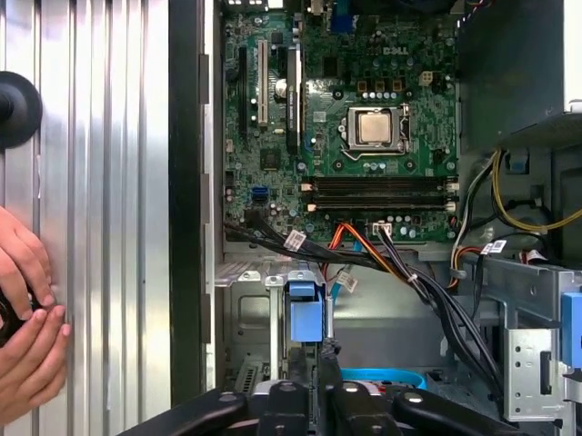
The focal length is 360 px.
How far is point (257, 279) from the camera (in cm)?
23.8
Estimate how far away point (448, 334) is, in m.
0.284
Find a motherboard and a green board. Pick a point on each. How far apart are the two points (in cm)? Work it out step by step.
Motherboard: pixel (340, 108), depth ≈ 37.7 cm
Green board: pixel (386, 54), depth ≈ 37.7 cm
Difference across the image ≈ 7.6 cm
Depth difference = 37.7 − 37.7 = 0.0 cm
Straight-line distance = √(difference across the image² + depth difference²) = √(7.6² + 0.0²) = 7.6 cm
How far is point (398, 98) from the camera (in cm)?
37.6
